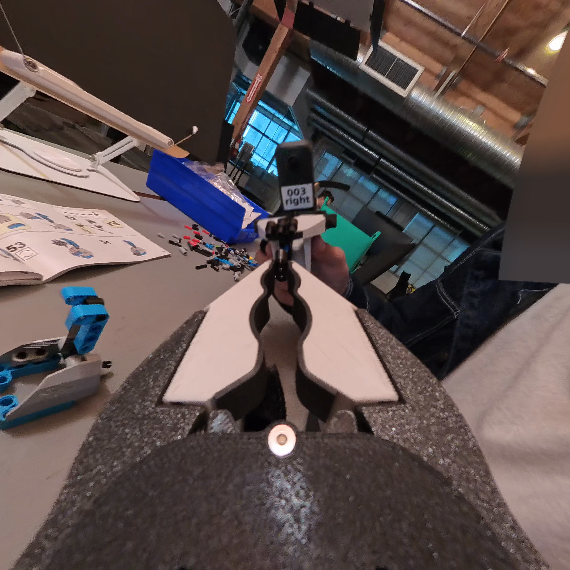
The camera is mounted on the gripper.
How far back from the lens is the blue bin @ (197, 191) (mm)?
about 574 mm
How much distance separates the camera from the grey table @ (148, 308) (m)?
about 0.259 m
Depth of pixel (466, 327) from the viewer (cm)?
about 28.2 cm
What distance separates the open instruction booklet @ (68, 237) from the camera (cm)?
about 26.1 cm
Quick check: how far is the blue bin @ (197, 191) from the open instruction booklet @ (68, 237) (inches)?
about 14.1 in
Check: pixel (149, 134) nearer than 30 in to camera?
yes
